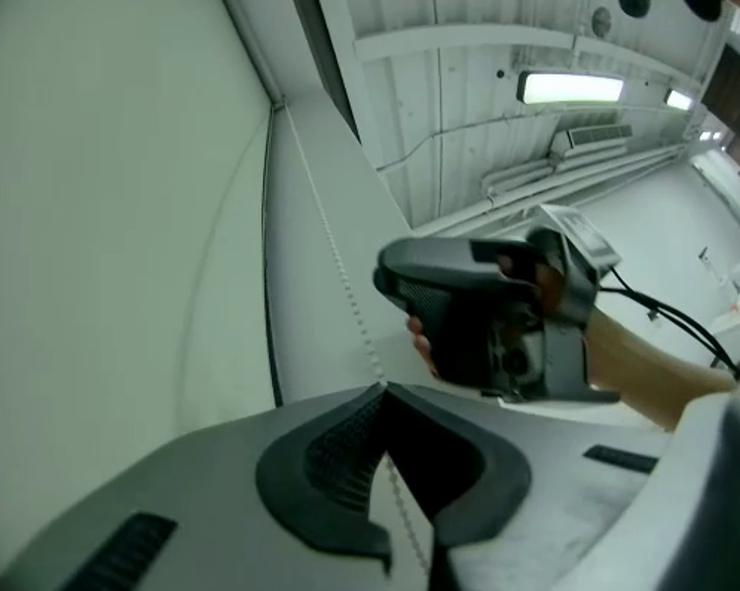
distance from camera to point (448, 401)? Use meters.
That's 0.087 m.
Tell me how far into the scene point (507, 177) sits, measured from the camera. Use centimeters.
About 188.5 cm from the camera.
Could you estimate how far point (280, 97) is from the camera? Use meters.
Maybe 0.686 m.
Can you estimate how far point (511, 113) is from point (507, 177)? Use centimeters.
The distance is about 66.5 cm.
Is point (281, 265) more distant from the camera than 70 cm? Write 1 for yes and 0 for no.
0
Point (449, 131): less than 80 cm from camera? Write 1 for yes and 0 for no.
0
